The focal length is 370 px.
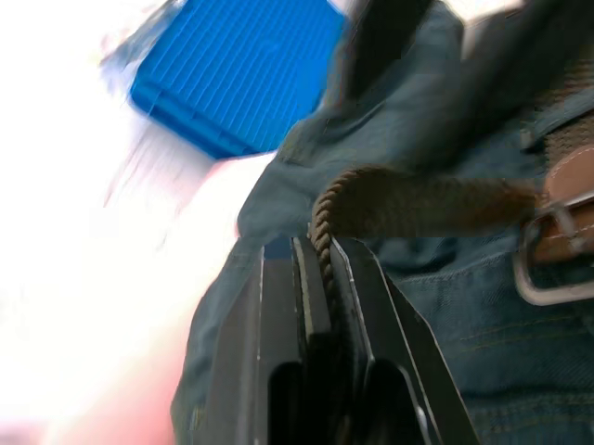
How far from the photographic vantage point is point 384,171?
0.104 meters

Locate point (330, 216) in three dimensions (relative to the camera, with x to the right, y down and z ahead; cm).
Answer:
(0.9, -0.1, 9.2)

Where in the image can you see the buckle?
[548,269]

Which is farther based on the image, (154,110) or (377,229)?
(154,110)

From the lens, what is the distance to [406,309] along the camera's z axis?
6.7 centimetres

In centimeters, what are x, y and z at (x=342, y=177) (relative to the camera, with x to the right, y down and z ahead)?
(1.3, -1.2, 9.8)

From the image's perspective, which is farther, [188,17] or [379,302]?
[188,17]

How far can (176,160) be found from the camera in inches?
21.88

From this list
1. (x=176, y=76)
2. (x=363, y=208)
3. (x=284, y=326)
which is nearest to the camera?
(x=284, y=326)

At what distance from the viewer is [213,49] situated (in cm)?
51.6

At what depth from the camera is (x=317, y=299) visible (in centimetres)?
6.4

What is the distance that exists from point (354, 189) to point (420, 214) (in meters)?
0.029

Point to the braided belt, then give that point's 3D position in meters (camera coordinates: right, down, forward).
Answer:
(418, 198), at (0.037, -0.007, 0.112)

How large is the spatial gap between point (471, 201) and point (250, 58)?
506 mm

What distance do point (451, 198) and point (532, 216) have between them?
3.6 cm

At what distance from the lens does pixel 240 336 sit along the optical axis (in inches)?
2.38

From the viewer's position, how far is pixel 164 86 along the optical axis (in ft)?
1.564

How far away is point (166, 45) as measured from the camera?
478 millimetres

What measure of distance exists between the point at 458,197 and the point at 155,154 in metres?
0.508
